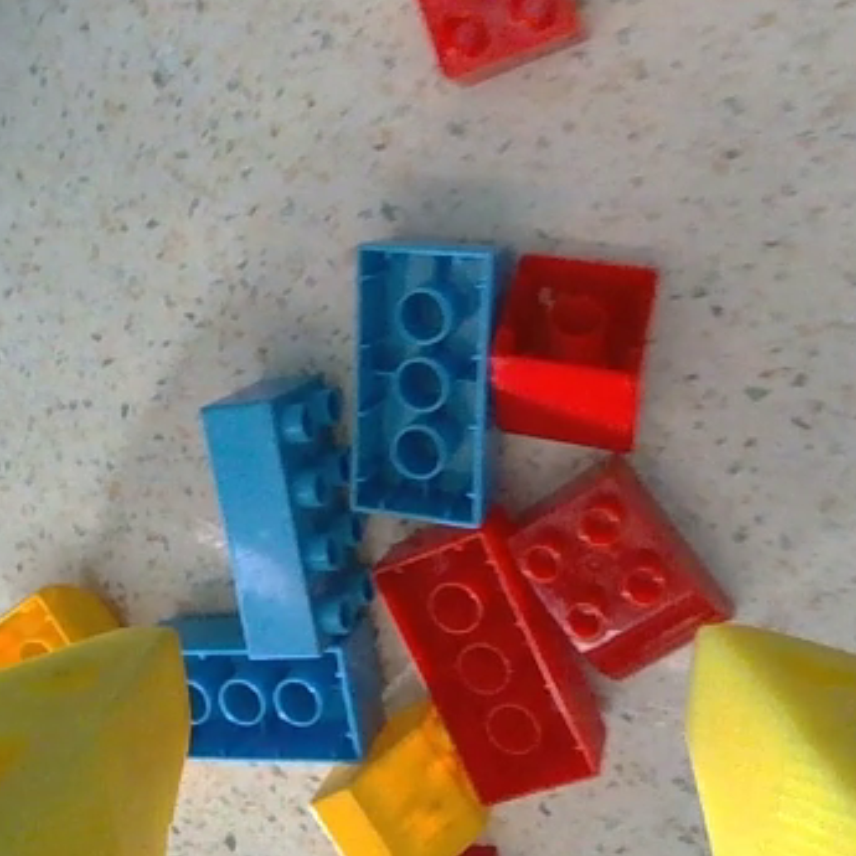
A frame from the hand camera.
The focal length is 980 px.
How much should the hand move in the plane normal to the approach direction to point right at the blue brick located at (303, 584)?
29 mm left, then 86 mm down.
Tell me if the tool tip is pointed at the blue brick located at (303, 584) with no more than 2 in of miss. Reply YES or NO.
NO
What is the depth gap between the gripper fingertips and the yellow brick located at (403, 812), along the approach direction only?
90 mm forward.
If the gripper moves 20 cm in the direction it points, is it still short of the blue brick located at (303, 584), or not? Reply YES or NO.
NO
